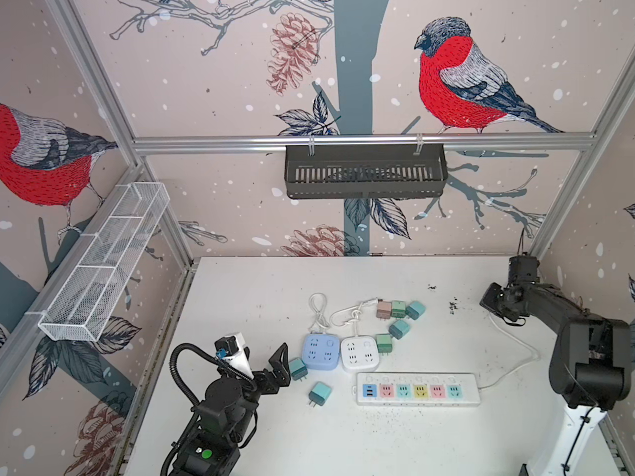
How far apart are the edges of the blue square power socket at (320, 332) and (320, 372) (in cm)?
10.7
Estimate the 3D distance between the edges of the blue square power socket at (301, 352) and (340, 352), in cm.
10.3
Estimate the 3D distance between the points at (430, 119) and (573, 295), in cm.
64.7
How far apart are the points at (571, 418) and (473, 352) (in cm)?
42.3
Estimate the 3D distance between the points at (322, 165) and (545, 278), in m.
0.837
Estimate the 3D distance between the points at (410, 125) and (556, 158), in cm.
41.6
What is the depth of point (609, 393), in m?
0.549
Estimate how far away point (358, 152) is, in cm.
93.9
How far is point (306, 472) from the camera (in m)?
0.823
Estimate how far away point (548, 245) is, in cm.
119.6
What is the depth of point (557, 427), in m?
0.599
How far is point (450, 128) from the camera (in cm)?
95.0
